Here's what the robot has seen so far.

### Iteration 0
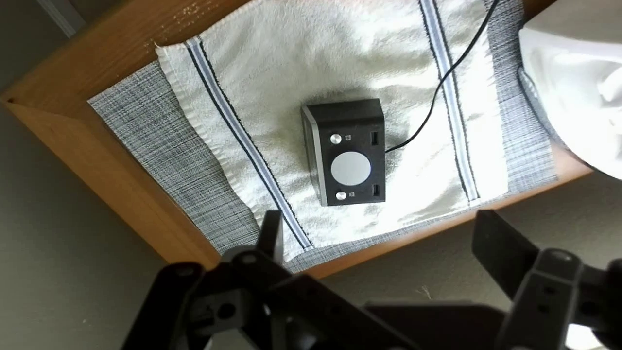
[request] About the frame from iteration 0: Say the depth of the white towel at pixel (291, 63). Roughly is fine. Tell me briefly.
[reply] Its depth is about 367 mm.
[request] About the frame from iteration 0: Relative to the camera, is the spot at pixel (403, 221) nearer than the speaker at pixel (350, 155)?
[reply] No.

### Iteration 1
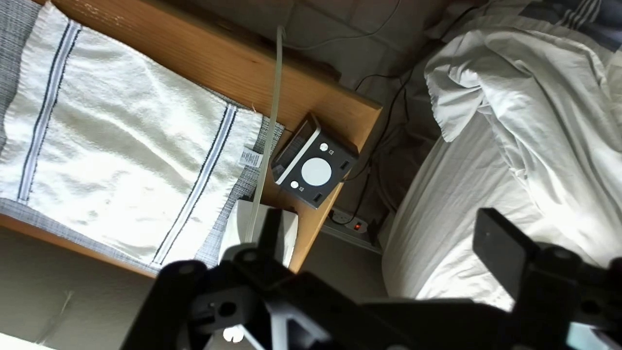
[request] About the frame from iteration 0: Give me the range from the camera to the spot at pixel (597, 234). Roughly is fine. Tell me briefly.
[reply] Around 471 mm.
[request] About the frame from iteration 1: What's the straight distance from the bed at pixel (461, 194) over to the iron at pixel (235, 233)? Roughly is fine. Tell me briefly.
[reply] Close to 408 mm.
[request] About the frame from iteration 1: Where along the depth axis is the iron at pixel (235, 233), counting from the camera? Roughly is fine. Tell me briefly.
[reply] It's roughly 488 mm from the lens.
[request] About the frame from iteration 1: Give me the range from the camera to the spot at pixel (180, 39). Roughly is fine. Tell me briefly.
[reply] Depth: 475 mm.
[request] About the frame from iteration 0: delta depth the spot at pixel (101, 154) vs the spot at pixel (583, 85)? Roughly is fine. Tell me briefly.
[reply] That's about 102 mm.
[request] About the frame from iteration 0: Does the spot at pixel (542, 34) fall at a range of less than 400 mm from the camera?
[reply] Yes.
